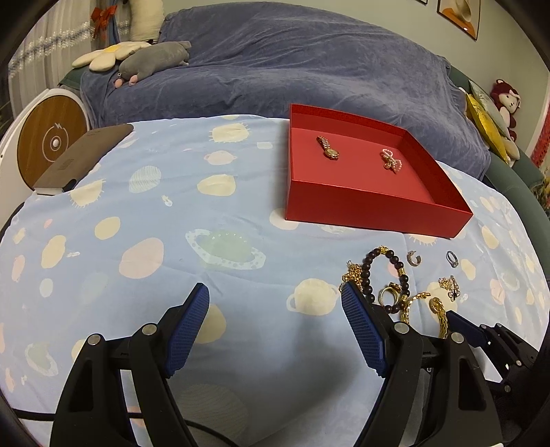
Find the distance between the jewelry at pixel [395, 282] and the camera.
Approx. 17.7 cm
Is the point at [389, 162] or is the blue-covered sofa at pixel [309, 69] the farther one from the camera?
The blue-covered sofa at pixel [309, 69]
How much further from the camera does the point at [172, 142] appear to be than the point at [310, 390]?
Approx. 17.7 cm
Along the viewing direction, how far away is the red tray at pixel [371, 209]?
Approx. 19.3 cm
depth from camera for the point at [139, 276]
Approx. 15.2 cm
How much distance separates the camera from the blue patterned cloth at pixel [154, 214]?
Approx. 19.8 cm
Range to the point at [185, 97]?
Approx. 67.4 cm
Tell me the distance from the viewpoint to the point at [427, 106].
Approx. 79.8 cm
